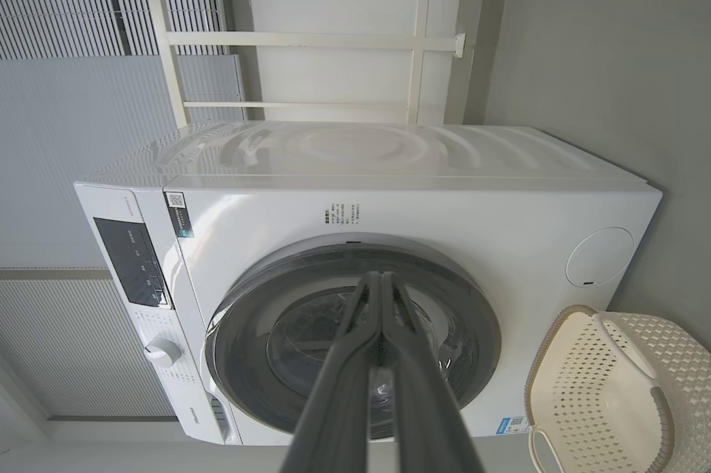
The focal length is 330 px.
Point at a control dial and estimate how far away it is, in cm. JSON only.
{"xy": [163, 351], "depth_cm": 53.3}
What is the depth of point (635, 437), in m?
0.51
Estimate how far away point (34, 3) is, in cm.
91.5
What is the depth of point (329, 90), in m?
1.12
